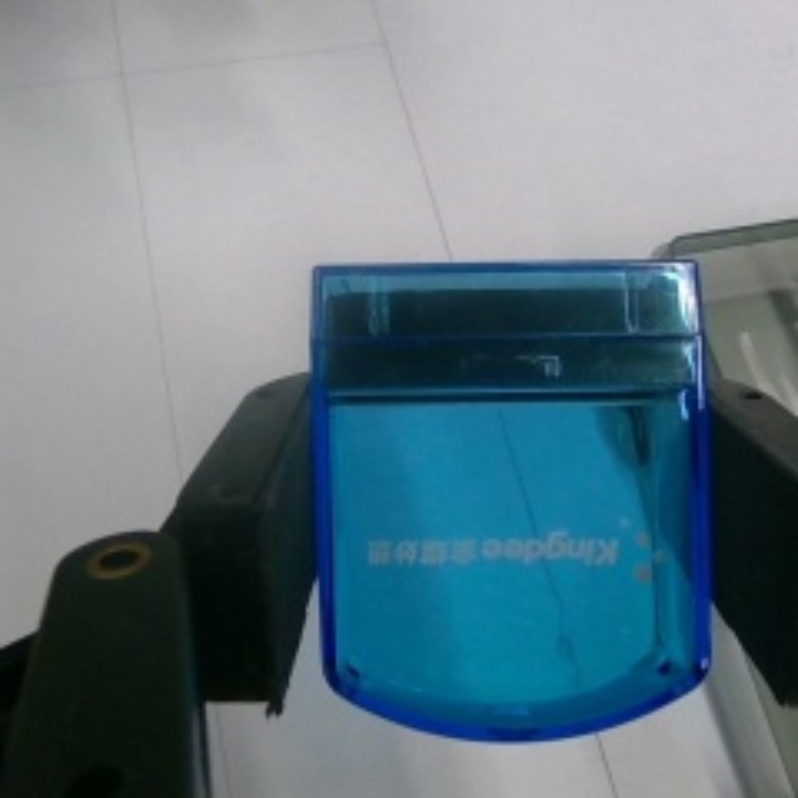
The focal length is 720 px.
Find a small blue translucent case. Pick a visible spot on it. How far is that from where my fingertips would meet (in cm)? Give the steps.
Where the fingertips would meet: pixel (491, 454), depth ≈ 11.2 cm
Small blue translucent case: pixel (510, 447), depth ≈ 8.0 cm
Forward = object depth - fingertip depth = 8.0 - 11.2 = -3.2 cm
Right of the fingertips ≈ 0.0 cm
Down from the fingertips ≈ -0.3 cm
Distance = √(forward² + right² + down²) = √((-3.2)² + 0.0² + (-0.3)²) = 3.2 cm
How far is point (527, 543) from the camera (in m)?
0.08
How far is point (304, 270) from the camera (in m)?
0.22
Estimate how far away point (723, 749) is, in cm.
18.7
